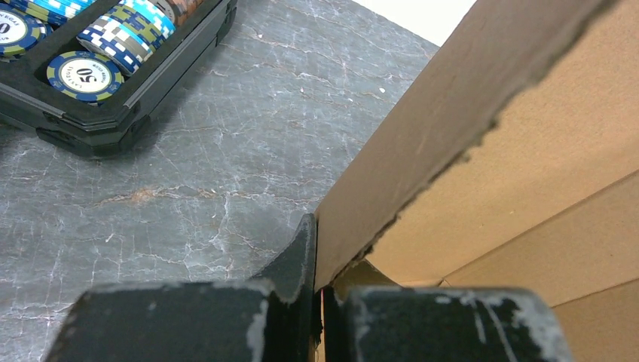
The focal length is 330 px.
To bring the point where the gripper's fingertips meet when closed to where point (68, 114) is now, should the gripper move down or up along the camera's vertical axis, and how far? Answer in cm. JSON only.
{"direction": "up", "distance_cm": 5.9}

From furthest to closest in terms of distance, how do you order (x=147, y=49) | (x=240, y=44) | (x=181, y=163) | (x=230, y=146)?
1. (x=240, y=44)
2. (x=230, y=146)
3. (x=181, y=163)
4. (x=147, y=49)

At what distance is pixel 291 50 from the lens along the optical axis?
0.371 m

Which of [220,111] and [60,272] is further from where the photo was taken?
[220,111]

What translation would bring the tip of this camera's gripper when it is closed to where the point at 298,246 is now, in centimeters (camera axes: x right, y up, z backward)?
(-0.7, -0.3, 4.2)

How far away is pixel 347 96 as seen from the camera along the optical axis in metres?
0.376

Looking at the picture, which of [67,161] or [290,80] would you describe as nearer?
[67,161]

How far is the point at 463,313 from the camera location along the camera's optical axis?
0.104 ft

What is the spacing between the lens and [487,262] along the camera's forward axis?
26.5 centimetres

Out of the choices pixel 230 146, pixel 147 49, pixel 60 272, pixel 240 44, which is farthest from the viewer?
pixel 240 44

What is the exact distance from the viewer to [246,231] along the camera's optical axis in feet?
0.864

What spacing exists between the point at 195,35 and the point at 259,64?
0.303ft

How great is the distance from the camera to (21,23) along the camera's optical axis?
8.00 inches

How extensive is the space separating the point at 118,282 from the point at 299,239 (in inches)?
6.70

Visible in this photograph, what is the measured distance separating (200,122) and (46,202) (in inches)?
4.90

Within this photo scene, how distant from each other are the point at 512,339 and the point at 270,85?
1.103 ft

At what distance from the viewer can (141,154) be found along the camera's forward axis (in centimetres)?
25.6

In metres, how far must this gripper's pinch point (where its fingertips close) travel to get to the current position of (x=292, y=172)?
0.160

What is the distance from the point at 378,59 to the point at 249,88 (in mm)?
193

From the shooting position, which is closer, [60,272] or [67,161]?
[60,272]

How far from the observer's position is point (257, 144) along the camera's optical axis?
11.89 inches

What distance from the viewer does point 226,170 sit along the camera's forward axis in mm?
278

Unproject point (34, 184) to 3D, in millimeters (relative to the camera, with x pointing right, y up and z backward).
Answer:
(-197, -2, -219)

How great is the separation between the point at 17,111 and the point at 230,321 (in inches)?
9.84

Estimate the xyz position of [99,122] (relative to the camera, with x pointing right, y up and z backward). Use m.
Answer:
(-0.137, 0.036, -0.197)

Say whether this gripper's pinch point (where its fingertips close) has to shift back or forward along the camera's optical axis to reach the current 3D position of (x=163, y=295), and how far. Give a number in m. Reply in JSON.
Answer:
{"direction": "back", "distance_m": 0.116}

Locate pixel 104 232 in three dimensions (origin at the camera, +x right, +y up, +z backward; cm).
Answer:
(-15.3, -3.5, -22.4)
